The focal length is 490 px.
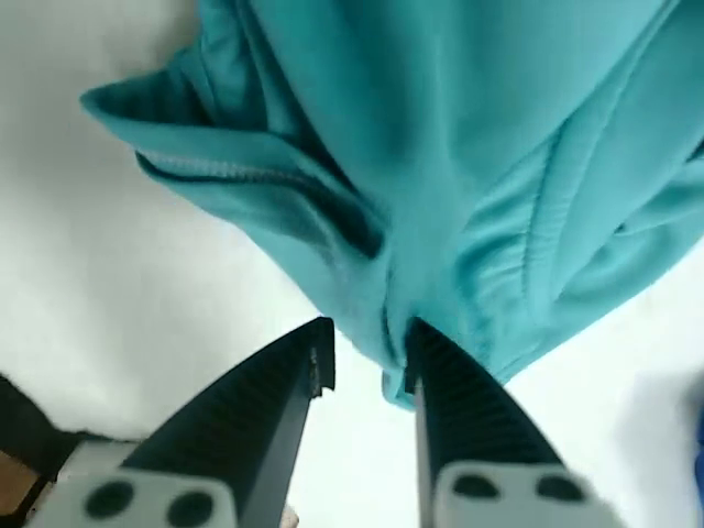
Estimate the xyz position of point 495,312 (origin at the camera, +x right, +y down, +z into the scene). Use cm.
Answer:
(4.2, 1.5, 15.6)

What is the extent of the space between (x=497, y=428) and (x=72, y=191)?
0.149m

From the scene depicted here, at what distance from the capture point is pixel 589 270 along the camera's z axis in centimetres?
15.6

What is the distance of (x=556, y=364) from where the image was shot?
0.185m

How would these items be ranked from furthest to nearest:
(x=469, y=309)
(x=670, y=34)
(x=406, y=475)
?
(x=406, y=475), (x=469, y=309), (x=670, y=34)

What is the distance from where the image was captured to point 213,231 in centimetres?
16.6

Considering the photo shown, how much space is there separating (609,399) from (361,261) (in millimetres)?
123

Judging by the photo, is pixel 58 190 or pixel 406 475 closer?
pixel 58 190

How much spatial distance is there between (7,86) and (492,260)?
15.2 centimetres

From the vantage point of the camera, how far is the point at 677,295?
0.166m

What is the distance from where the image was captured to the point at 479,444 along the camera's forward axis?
86 millimetres

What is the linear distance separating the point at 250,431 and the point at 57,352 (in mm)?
149

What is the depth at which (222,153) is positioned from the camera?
133 millimetres

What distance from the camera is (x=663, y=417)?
0.194m

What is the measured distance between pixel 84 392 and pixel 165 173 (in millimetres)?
120

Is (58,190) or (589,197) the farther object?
(58,190)

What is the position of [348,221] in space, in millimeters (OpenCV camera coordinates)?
(-4, -12, 137)

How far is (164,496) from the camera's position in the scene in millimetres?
71

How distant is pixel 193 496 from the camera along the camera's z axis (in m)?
0.072

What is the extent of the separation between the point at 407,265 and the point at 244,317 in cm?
7.6

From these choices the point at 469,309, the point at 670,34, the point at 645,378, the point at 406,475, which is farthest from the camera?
the point at 406,475

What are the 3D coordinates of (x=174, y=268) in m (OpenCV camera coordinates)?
(-0.067, 0.002, 0.175)

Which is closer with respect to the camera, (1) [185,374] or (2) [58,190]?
(2) [58,190]
